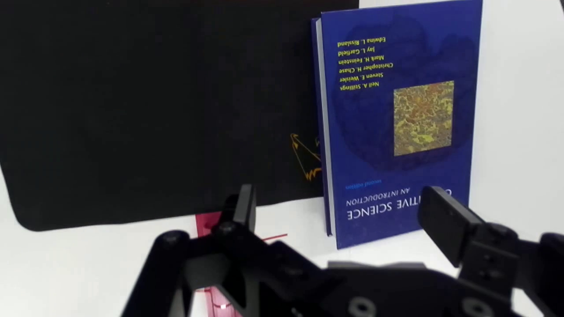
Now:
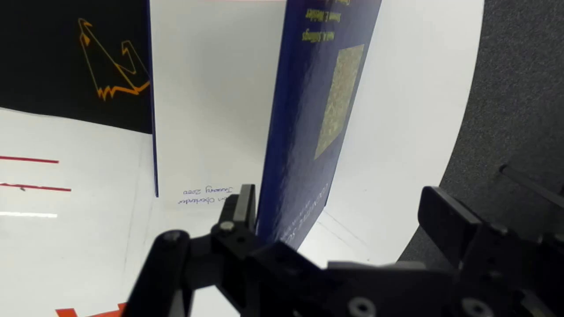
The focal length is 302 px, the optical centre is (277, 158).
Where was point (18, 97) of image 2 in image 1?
[263, 196]
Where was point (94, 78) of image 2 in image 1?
[302, 168]
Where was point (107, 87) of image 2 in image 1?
[311, 171]
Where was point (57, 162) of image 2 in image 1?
[286, 234]
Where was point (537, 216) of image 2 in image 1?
out of view
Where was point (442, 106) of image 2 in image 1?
[557, 89]
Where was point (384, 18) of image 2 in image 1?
[482, 48]
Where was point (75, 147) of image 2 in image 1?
[296, 219]
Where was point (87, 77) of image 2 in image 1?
[299, 168]
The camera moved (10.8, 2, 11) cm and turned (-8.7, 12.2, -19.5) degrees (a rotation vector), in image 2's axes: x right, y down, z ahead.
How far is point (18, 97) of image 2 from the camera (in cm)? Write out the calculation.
In image 1: (263, 196)
Lens distortion: small
With the camera's turn undone = (263, 196) rotated by (8.7, -12.2, 19.5) degrees = (194, 133)
Disparity in x = 194 - 18 = 176 px
Pixels from centre = 194 - 277 = -83 px
Depth = (focal length * move right - pixels from centre * move ahead) / disparity = (302 * 10.8 - (-83) * 11) / 176 = (3261.6 - (-913)) / 176 = 4174.6 / 176 = 23.7 cm
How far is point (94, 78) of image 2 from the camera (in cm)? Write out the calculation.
In image 1: (302, 168)
Lens distortion: small
With the camera's turn undone = (302, 168) rotated by (8.7, -12.2, 19.5) degrees = (242, 120)
Disparity in x = 242 - 94 = 148 px
Pixels from centre = 242 - 277 = -35 px
Depth = (focal length * move right - pixels from centre * move ahead) / disparity = (302 * 10.8 - (-35) * 11) / 148 = (3261.6 - (-385)) / 148 = 3646.6 / 148 = 24.6 cm
